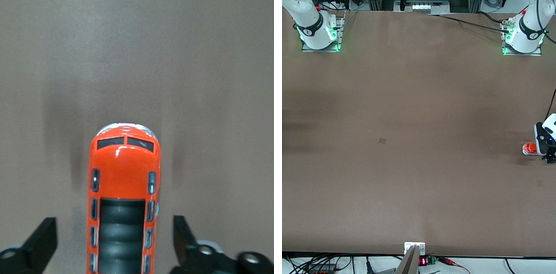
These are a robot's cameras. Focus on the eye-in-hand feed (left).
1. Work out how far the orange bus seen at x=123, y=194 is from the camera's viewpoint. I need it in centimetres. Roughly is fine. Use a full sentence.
From the viewpoint of this photo, the orange bus seen at x=123, y=194 is 13 cm away.
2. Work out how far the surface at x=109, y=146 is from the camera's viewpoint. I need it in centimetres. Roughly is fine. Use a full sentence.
From the viewpoint of this photo, the surface at x=109, y=146 is 14 cm away.
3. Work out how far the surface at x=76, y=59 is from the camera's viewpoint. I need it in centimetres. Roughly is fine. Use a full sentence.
From the viewpoint of this photo, the surface at x=76, y=59 is 17 cm away.
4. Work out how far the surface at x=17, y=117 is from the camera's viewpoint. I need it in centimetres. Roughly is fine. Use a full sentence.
From the viewpoint of this photo, the surface at x=17, y=117 is 18 cm away.
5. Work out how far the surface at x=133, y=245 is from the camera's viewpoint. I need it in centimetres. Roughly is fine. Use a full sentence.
From the viewpoint of this photo, the surface at x=133, y=245 is 14 cm away.
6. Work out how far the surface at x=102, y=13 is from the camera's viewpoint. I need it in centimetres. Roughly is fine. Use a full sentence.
From the viewpoint of this photo, the surface at x=102, y=13 is 17 cm away.
